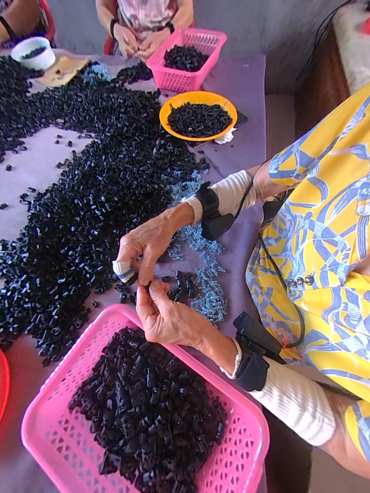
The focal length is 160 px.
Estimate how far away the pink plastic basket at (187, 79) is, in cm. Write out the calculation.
Edge pixels: (147, 60), (217, 60)
Real size ≈ 27.6 cm
Apparent size = 217 - 147 = 70 px
Depth = focal length * real size / apparent size = 160 * 27.6 / 70 = 63.1 cm
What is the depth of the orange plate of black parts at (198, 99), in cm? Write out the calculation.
Edge pixels: (159, 116), (237, 116)
Real size ≈ 26.1 cm
Apparent size = 237 - 159 = 78 px
Depth = focal length * real size / apparent size = 160 * 26.1 / 78 = 53.5 cm
